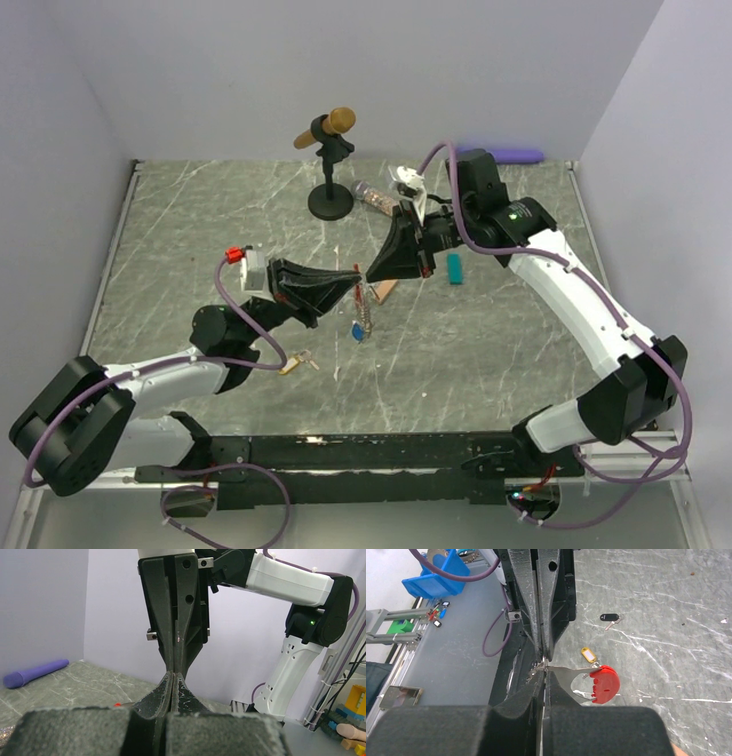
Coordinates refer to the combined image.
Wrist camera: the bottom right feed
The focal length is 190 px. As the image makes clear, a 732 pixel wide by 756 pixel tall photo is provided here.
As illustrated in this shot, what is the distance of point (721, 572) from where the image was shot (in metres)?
0.463

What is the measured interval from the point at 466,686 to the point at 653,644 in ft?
1.700

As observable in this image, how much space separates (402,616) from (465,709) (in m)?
1.021

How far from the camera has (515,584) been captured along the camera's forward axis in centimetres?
18.6

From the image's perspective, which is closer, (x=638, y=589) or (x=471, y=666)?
(x=638, y=589)

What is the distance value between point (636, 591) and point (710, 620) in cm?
18.7

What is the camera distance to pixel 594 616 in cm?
52.3

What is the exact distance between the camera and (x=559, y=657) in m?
0.501

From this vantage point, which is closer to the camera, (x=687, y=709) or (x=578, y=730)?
(x=578, y=730)

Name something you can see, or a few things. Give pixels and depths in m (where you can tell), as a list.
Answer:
- yellow key (587, 653): 0.477 m
- keyring (602, 684)
- black key (610, 617): 0.504 m

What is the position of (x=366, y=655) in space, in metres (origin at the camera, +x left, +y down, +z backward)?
(1.359, 0.030, -1.358)

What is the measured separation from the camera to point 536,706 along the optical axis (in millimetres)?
84

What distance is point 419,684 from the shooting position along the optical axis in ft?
2.019

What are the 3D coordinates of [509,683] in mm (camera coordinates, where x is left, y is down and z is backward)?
(117, 87, -509)

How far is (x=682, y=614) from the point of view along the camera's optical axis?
0.449m

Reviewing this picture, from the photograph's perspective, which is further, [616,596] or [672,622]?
[616,596]

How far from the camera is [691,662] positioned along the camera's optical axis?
0.399m

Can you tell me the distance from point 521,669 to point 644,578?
43.2cm
